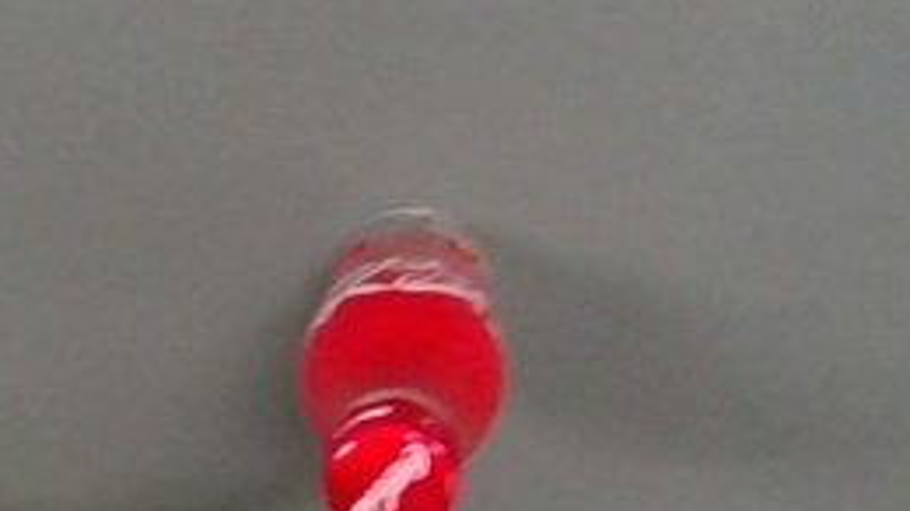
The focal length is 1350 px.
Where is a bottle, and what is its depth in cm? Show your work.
Position in the image: (404, 379)
Edges: (302, 378), (502, 378)
Span in the image = 502 - 302 = 200 px
True span ≈ 4.8 cm
Distance = focal length × true span / span in the image = 1350 × 4.8 / 200 = 32.4 cm
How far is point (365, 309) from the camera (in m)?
0.321
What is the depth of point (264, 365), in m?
0.449
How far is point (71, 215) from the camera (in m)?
0.436
